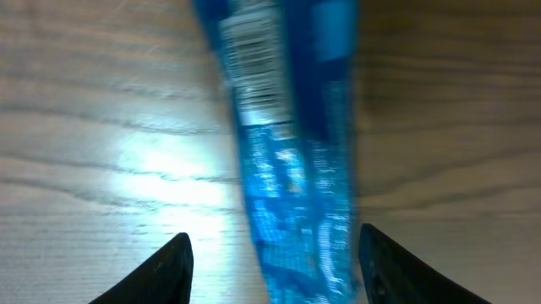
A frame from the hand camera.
<question>Give the lateral move that would center the gripper on the blue packet.</question>
<answer>0.8 centimeters right</answer>
<question>In gripper-forward terms, how far away is the blue packet from the tips?</question>
<answer>4.5 centimeters</answer>
<question>Q: Based on the wrist camera image, which vertical direction must the end effector shift to point directly at the blue packet?</question>
<answer>up</answer>
